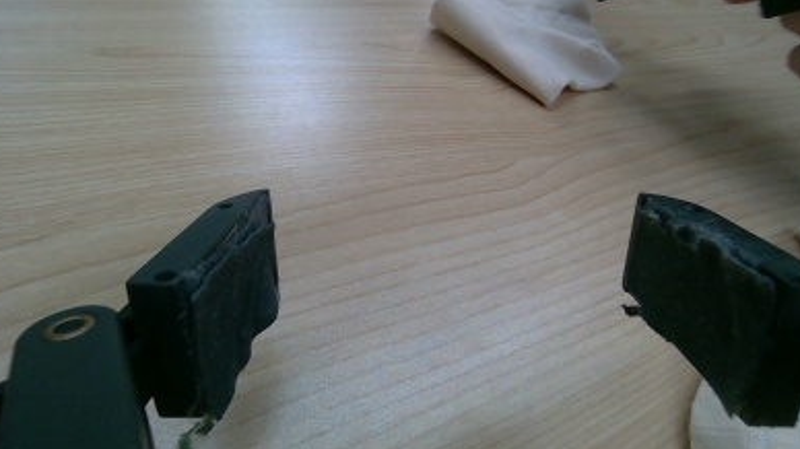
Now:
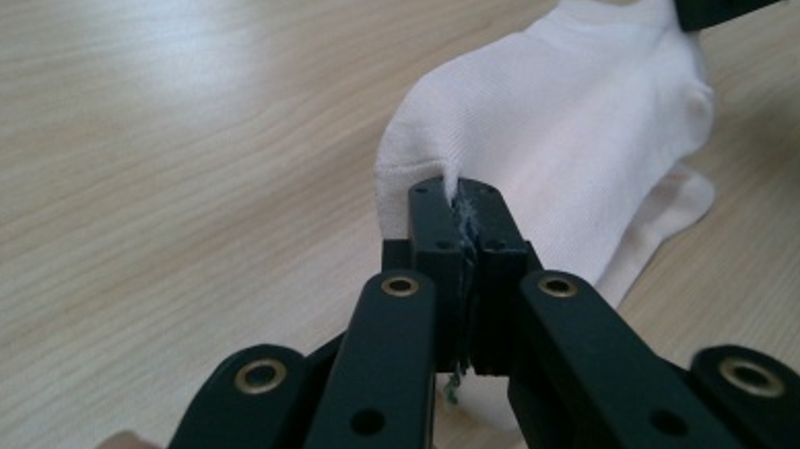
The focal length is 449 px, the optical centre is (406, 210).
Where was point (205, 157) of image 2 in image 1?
[456, 201]
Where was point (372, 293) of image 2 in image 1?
on the gripper
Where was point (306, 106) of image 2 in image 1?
[554, 170]
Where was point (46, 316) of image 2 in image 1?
[292, 350]
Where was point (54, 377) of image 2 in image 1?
[300, 439]
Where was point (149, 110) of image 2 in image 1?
[395, 135]
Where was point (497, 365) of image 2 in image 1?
on the gripper
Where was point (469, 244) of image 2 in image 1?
on the gripper
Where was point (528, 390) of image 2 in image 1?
on the gripper
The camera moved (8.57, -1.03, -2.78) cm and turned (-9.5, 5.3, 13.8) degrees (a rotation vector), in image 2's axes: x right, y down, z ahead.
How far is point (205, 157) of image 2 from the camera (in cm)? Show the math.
Same point in image 1: (456, 201)
Lens distortion: small
Without the rotation = (456, 201) rotated by (9.5, -5.3, -13.8) degrees = (402, 120)
Parallax in x = 402 - 205 = 197 px
Pixels from centre = 402 - 406 = -4 px
Depth = (focal length * move right - pixels from centre * move ahead) / parallax = (449 * 8.57 - (-4) * (-2.78)) / 197 = (3847.93 - 11.12) / 197 = 3836.81 / 197 = 19.5 cm
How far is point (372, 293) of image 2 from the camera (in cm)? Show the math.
Same point in image 1: it moves with the camera, so can't triangulate
Depth by eye: about 7.3 cm
